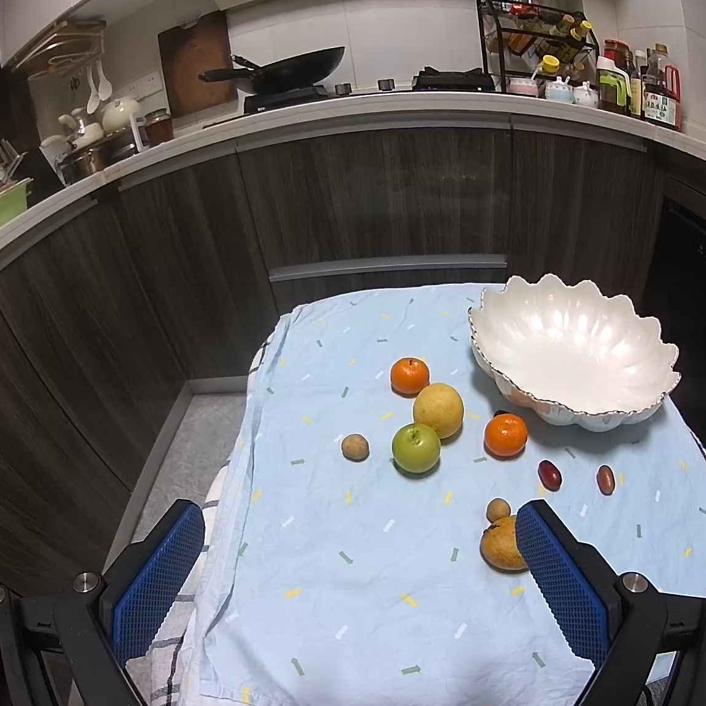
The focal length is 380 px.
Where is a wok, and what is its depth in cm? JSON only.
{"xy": [303, 71], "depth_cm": 70.0}
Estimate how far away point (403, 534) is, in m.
0.330
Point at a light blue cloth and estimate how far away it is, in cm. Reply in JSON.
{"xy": [413, 639], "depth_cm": 25.6}
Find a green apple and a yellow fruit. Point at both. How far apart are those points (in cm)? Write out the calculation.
Green apple: at (417, 442), depth: about 35.7 cm
Yellow fruit: at (437, 408), depth: about 37.8 cm
Difference in the image plane: about 4.0 cm
Depth difference = 37.8 - 35.7 = 2.1 cm
Distance = sqrt(difference in the image plane^2 + depth difference^2) = sqrt(4.0^2 + 2.1^2) = 4.5 cm
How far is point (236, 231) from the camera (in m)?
0.822
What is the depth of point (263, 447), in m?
0.419
